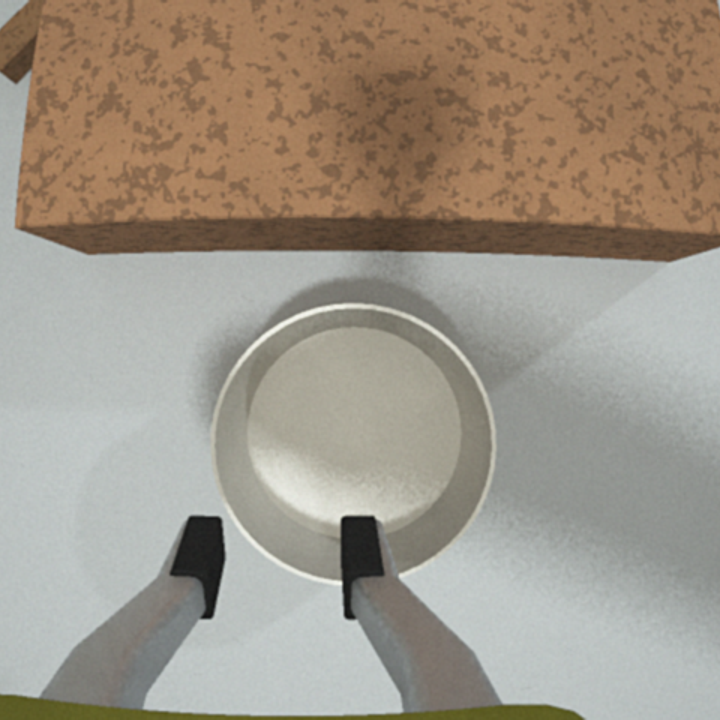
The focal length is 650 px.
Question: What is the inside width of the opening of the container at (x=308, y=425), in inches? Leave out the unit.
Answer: 4

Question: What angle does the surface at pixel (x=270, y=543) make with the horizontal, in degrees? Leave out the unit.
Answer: 87

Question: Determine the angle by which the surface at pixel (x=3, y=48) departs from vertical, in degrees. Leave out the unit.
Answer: 90

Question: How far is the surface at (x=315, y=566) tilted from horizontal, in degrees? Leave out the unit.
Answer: 87

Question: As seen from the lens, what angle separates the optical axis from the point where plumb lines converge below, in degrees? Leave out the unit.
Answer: 0

